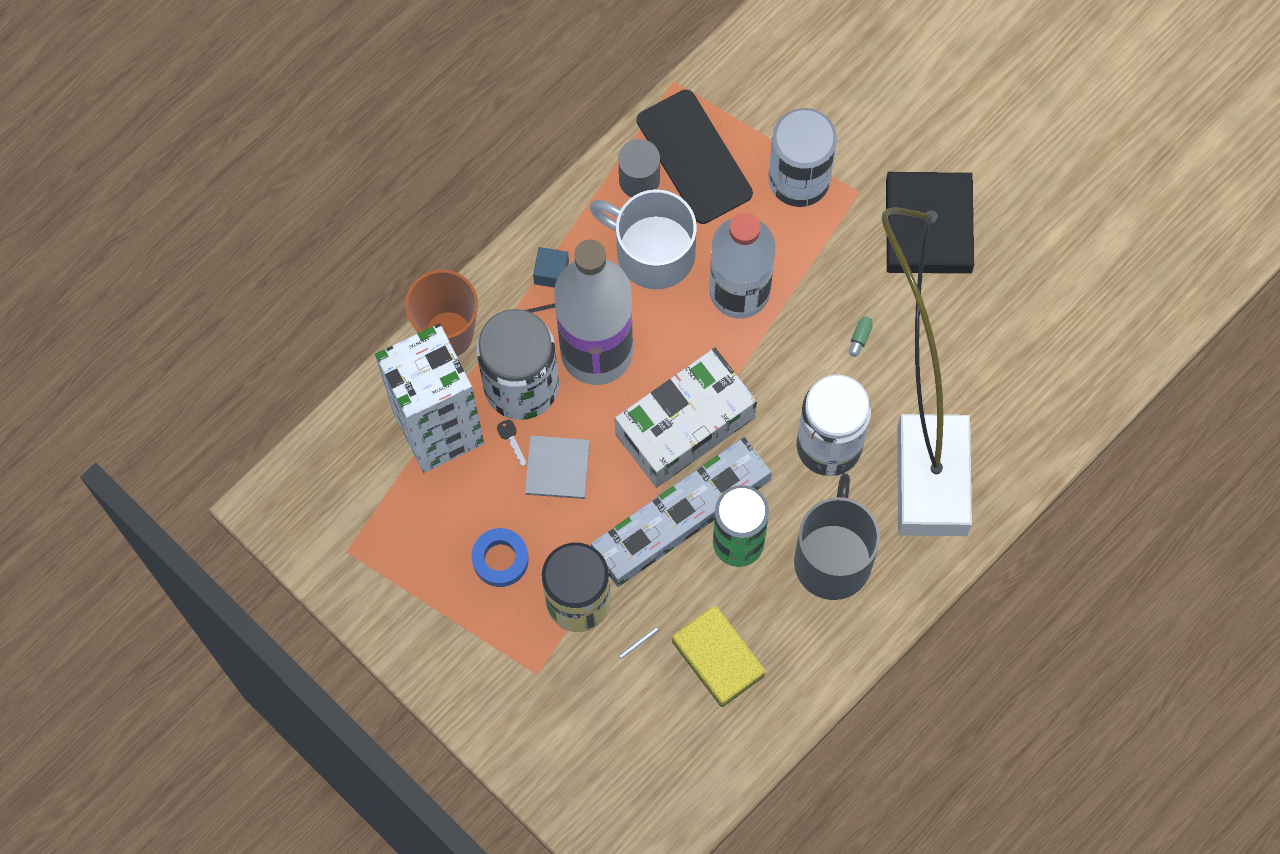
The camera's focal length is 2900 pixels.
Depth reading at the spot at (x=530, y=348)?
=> Relative to the camera, the spot at (x=530, y=348) sits at a depth of 9.4 feet.
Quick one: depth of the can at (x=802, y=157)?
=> Relative to the camera, the can at (x=802, y=157) sits at a depth of 9.7 feet.
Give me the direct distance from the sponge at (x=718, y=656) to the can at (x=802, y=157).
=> The distance of the sponge at (x=718, y=656) from the can at (x=802, y=157) is about 1.7 feet.
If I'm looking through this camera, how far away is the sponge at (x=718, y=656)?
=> The range from the camera to the sponge at (x=718, y=656) is 9.6 feet.
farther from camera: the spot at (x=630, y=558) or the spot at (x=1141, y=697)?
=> Between the spot at (x=1141, y=697) and the spot at (x=630, y=558), the one that lies farther from the camera is the spot at (x=1141, y=697).
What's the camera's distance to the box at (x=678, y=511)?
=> Measured from the camera, the box at (x=678, y=511) is 9.7 feet away.
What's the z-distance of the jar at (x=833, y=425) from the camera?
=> The camera sees the jar at (x=833, y=425) at a depth of 9.4 feet.
